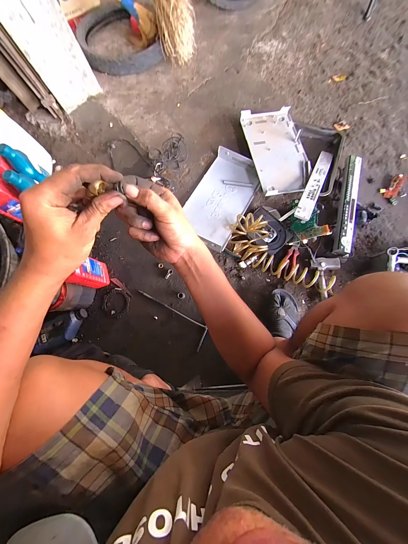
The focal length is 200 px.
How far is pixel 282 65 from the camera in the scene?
3.323 feet

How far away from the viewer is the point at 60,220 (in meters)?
0.217

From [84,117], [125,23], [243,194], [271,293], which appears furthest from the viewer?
[125,23]

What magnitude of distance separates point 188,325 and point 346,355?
1.849ft

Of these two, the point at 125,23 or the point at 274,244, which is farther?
the point at 125,23

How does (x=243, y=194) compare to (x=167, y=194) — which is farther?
(x=243, y=194)

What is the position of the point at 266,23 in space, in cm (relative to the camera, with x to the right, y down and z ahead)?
(33.9, -134.9, 107.4)

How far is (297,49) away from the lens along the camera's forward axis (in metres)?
1.026

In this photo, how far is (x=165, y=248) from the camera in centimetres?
30.7

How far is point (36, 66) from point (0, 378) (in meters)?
1.215

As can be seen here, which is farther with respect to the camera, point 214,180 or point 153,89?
point 153,89

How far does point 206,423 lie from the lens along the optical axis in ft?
1.311

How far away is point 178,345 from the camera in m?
0.753

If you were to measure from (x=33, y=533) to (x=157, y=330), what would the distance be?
677mm

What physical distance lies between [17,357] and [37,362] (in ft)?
0.235

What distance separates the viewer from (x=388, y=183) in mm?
812

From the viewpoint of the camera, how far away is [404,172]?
2.720ft

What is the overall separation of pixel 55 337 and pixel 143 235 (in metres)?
0.721

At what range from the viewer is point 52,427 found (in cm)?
24.3

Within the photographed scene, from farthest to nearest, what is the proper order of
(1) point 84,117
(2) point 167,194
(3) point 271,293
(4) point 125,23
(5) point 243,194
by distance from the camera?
(4) point 125,23 > (1) point 84,117 > (5) point 243,194 > (3) point 271,293 > (2) point 167,194

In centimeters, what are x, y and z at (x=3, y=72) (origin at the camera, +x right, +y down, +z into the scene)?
(-84.5, -83.9, 83.5)

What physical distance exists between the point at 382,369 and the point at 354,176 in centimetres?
84.3

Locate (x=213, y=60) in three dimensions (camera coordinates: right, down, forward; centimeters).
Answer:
(4.9, -111.6, 104.6)
